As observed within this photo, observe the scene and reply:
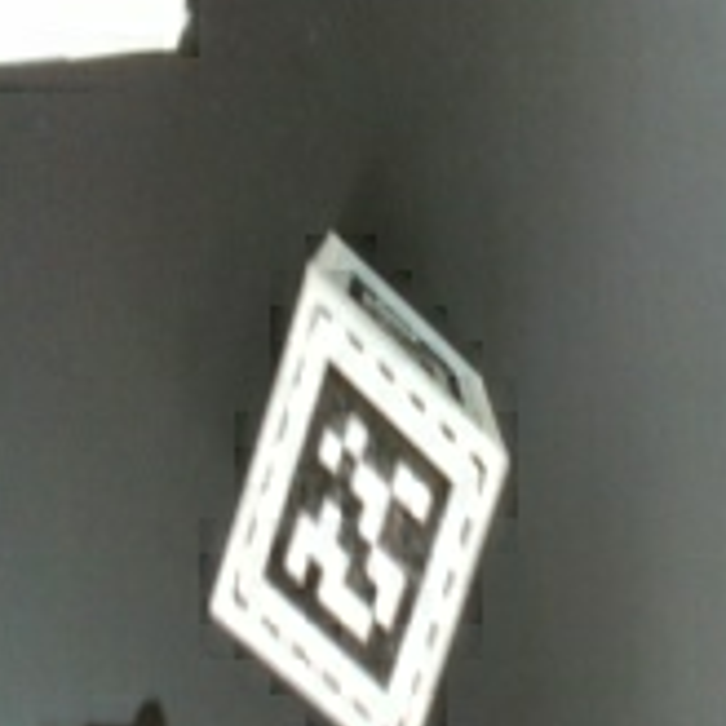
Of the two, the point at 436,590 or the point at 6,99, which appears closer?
the point at 436,590

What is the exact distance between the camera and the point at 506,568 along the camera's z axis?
0.417 feet

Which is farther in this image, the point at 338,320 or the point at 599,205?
the point at 599,205

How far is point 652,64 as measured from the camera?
118 mm

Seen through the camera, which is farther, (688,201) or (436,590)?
(688,201)

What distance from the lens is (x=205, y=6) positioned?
0.396ft

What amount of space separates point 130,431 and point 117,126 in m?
0.030

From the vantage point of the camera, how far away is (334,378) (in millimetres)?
97

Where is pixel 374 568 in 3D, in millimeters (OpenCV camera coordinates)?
(2, 16, 98)

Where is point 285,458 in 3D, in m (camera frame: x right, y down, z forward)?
(-0.011, 0.007, 0.097)

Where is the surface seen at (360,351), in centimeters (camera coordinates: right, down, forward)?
(0.0, -0.1, 9.6)

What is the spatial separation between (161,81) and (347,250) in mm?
35

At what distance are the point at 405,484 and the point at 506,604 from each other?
0.040 m

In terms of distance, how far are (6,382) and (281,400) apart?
0.195 feet

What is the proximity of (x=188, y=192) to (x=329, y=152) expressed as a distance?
0.025 metres

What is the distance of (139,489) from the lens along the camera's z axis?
129mm

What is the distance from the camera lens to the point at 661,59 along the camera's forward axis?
0.118 metres

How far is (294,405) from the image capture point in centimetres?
9.7

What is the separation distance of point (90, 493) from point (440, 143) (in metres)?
0.071

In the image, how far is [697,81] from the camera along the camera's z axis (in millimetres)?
118

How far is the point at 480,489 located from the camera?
3.78 inches
